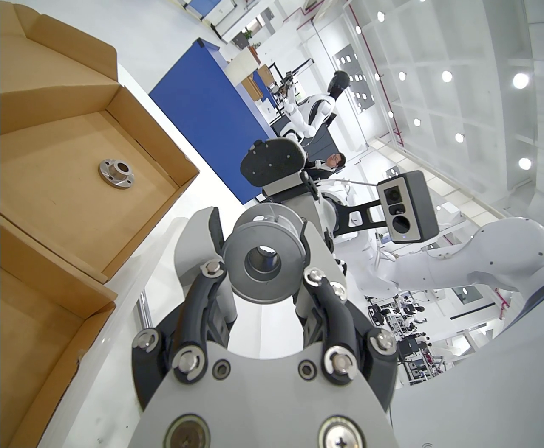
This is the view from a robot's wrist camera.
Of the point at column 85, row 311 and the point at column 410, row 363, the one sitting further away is the point at column 410, row 363.
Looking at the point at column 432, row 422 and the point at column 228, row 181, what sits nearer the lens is the point at column 432, row 422.
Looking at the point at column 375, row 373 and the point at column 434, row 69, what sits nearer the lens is the point at column 375, row 373.
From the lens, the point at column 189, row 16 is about 394.7 centimetres away.
